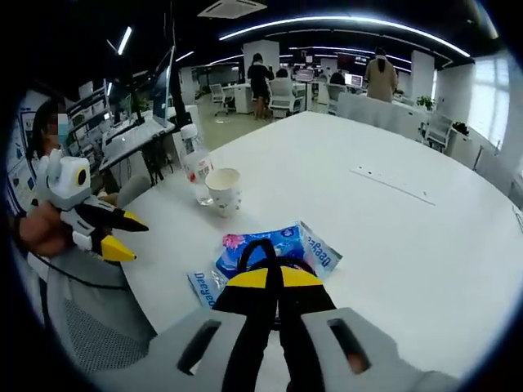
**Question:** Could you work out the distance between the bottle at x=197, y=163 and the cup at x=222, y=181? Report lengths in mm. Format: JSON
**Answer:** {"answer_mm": 62}

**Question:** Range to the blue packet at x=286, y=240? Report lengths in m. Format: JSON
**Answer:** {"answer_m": 0.239}

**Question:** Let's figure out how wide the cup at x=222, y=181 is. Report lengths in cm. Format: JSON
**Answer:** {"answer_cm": 5.4}

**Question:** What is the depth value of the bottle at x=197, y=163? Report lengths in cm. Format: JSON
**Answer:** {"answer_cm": 30.4}

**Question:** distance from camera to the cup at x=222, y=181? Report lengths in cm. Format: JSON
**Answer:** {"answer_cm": 33.4}

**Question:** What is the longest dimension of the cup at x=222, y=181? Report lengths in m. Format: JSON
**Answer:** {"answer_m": 0.095}

